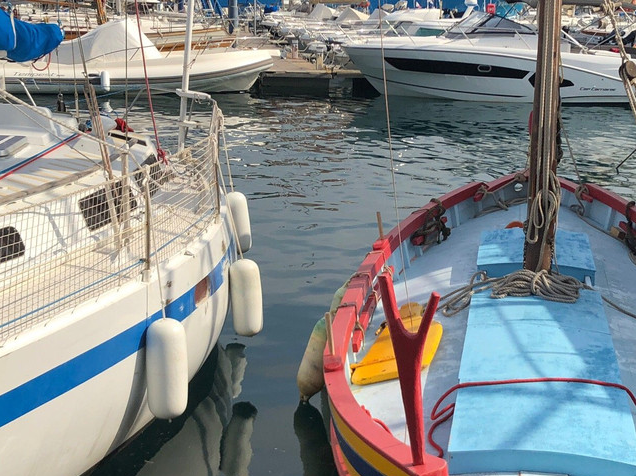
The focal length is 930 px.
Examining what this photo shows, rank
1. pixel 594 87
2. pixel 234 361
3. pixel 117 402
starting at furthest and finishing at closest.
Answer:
pixel 594 87, pixel 234 361, pixel 117 402

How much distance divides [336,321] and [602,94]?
77.7 ft

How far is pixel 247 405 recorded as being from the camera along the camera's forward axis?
9.01 m

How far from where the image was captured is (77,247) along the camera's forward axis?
788cm

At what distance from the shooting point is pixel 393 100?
2996cm

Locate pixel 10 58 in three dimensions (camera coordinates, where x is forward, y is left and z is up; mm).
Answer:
(10264, 3357, 1965)

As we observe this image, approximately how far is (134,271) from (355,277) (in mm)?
2026

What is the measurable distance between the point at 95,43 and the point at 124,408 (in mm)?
19578

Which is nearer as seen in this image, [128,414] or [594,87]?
[128,414]

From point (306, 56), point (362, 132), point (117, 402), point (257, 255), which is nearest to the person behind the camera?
point (117, 402)

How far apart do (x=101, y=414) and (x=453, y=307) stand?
301cm

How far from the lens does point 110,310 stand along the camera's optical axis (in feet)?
23.2

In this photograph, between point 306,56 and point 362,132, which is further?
point 306,56

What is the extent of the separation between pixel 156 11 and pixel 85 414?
29.4 metres

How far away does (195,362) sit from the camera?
883 centimetres

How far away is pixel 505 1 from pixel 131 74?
23.7 metres

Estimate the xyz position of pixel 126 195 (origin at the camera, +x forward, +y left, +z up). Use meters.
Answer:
(7.88, 1.61, 0.36)

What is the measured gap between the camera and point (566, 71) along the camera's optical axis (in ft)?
93.0

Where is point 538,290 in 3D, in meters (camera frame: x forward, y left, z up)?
(7.59, -1.82, -0.43)

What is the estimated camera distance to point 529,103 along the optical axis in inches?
1131

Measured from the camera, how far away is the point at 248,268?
9.09m

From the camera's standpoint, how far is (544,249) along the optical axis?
7.76m

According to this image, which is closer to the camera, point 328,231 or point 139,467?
point 139,467
